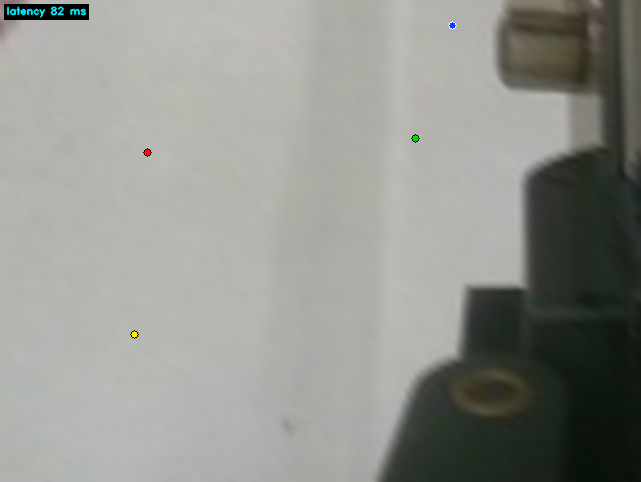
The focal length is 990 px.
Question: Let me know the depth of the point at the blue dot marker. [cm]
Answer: Roughly 21.2 cm from the viewpoint.

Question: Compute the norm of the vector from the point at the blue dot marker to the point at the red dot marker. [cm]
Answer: ~6.8 cm

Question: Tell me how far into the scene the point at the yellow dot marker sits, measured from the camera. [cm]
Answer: 20.0 cm from the camera.

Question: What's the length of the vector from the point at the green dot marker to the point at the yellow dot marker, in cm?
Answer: Best guess: 6.7 cm.

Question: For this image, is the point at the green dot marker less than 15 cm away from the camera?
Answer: No.

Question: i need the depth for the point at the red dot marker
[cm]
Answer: Roughly 20.9 cm from the viewpoint.

